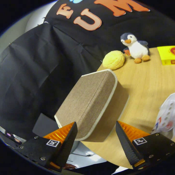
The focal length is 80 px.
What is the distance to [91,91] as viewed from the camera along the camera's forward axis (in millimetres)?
255

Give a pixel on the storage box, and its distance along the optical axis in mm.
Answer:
(92, 102), 218 mm

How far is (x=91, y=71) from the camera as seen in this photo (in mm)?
1087

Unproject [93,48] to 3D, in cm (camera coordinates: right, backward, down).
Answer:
(7.0, -94.9, -59.0)

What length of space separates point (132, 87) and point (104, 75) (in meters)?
0.197

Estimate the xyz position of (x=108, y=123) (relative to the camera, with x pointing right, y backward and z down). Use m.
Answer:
(0.078, -0.266, 0.158)

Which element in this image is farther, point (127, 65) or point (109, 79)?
point (127, 65)

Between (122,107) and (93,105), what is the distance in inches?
6.72

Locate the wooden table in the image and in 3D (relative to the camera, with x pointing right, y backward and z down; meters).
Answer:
[151,80], at (0.293, -0.285, -0.043)

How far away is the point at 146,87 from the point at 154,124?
0.640 feet

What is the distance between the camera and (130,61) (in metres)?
0.485

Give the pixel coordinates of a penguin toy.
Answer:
[135, 48]

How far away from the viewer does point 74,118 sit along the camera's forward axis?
0.731 feet

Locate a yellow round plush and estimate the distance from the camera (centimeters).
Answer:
[113,59], 47.8 centimeters

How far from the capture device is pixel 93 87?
0.856 ft

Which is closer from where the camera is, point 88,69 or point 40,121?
point 40,121

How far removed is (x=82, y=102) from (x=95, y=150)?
28.8 centimetres

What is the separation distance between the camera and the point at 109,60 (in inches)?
19.63

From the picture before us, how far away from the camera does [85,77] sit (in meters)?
0.379

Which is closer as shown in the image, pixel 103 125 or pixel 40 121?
pixel 103 125

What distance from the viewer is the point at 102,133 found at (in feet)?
0.821
